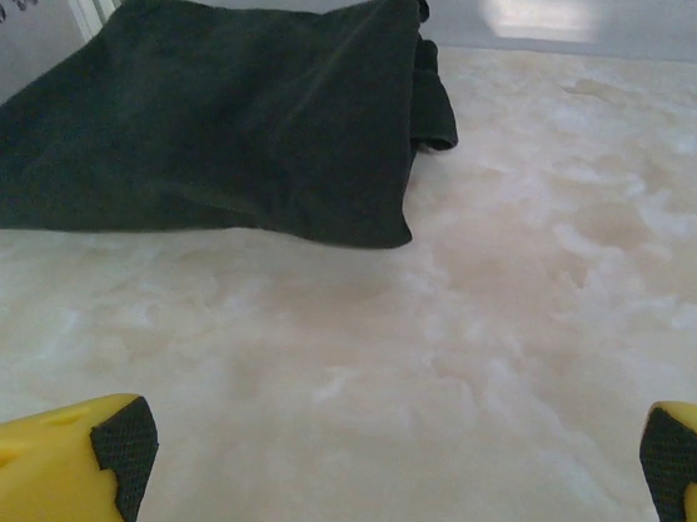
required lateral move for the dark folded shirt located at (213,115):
left
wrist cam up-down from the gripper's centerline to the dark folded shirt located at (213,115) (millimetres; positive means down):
-23
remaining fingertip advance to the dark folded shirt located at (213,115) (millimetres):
175
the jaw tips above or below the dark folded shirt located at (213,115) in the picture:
below
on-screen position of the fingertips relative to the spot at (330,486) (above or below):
above
